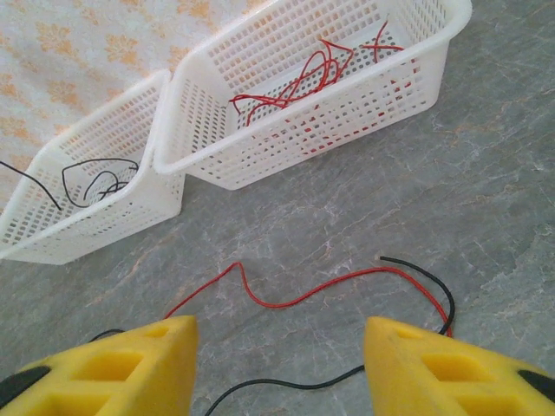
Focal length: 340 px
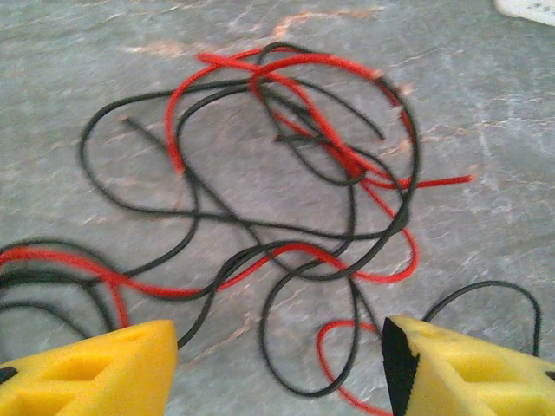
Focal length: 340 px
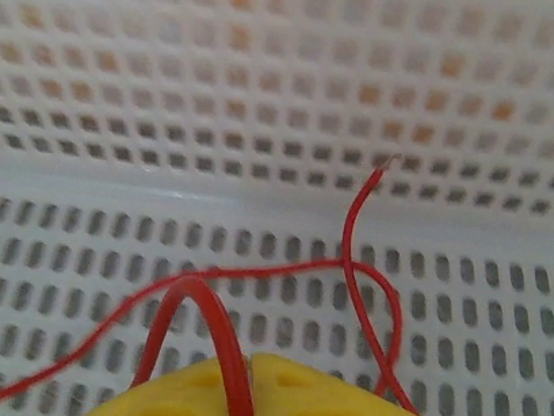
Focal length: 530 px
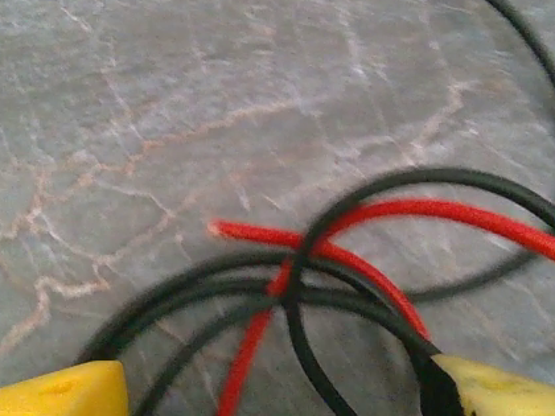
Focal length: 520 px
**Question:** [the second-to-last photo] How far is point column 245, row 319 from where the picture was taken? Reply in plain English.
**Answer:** I'd estimate 18.9 centimeters.

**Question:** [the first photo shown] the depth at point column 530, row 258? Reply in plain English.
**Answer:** It's roughly 25.0 centimeters from the lens.

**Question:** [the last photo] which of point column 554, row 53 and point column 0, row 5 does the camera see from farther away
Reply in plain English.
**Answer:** It's point column 554, row 53.

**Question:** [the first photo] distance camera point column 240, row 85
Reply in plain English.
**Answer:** Maybe 55.2 centimeters.

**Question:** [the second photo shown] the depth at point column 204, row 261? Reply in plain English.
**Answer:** It's roughly 18.2 centimeters from the lens.

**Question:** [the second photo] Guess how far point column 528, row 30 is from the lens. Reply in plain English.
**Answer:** About 27.5 centimeters from the camera.

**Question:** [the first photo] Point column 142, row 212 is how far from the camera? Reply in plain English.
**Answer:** Estimated at 45.5 centimeters.

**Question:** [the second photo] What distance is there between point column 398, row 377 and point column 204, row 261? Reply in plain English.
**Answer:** Approximately 12.1 centimeters.

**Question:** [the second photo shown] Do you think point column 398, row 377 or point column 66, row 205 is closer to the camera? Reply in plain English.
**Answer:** It's point column 398, row 377.

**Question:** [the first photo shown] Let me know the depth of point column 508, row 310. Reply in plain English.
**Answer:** 24.0 centimeters, roughly.

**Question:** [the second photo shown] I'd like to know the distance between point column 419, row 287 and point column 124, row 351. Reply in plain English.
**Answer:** Approximately 18.2 centimeters.

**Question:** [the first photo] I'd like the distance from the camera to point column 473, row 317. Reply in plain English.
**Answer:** Around 24.9 centimeters.

